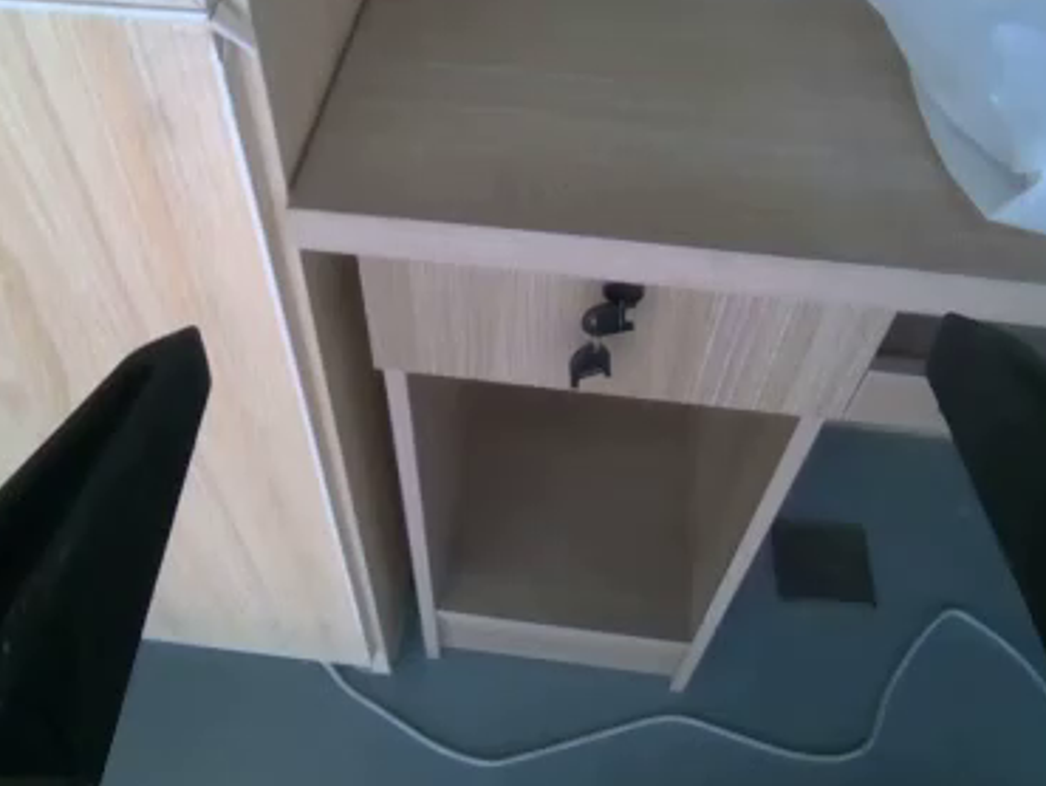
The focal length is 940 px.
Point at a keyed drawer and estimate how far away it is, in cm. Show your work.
Pixel: (744, 352)
Edge pixels: (369, 313), (867, 364)
Apparent size = √((867 − 369)² + (364 − 313)²) = 501 px
True size ≈ 27.5 cm
Depth = focal length × true size ÷ apparent size = 940 × 27.5 ÷ 501 = 51.6 cm
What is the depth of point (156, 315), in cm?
50.9
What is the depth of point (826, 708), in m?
0.976
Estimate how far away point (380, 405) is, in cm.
69.5
